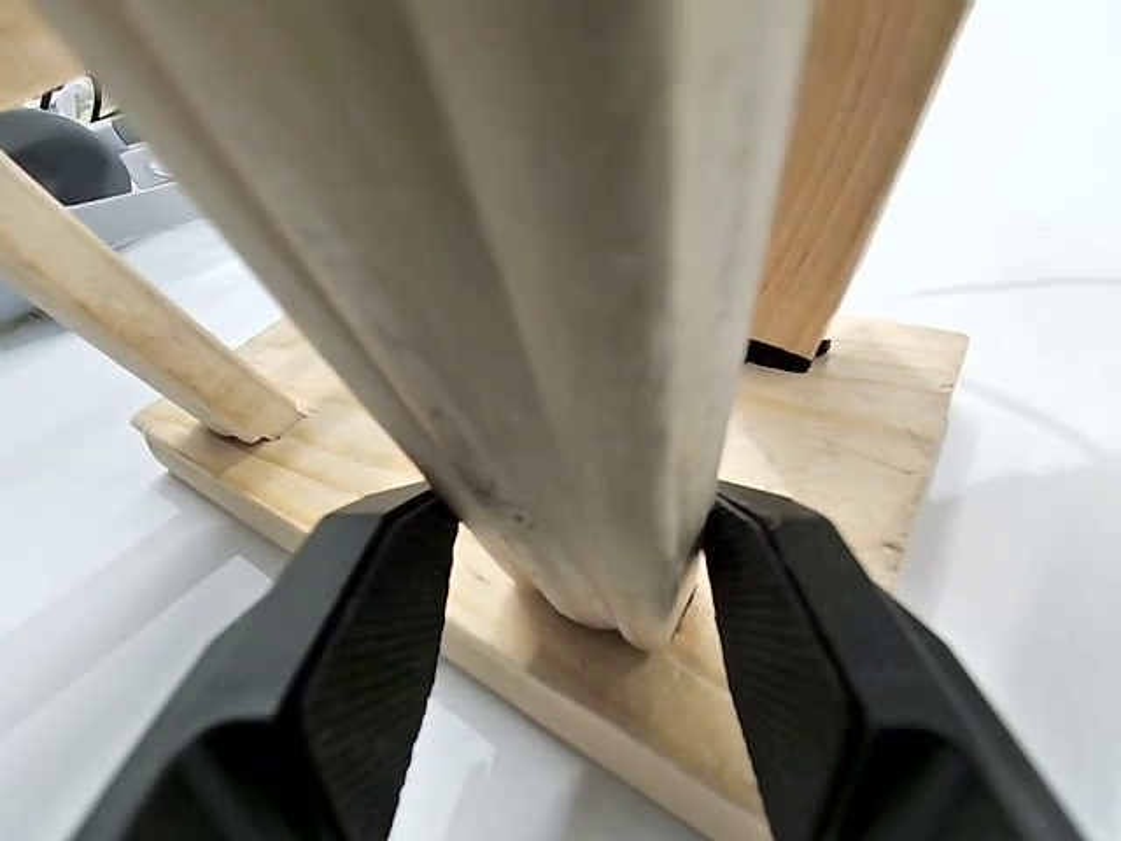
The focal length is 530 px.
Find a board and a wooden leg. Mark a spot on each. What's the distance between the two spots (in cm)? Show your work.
Board: at (843, 438), depth: about 13.8 cm
Wooden leg: at (56, 263), depth: about 13.3 cm
Difference across the image: about 20.6 cm
Depth difference = 13.8 - 13.3 = 0.5 cm
Total distance = sqrt(difference across the image^2 + depth difference^2) = sqrt(20.6^2 + 0.5^2) = 20.6 cm
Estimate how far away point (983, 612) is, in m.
0.120
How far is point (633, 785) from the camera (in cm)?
10.4
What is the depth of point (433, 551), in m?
0.081
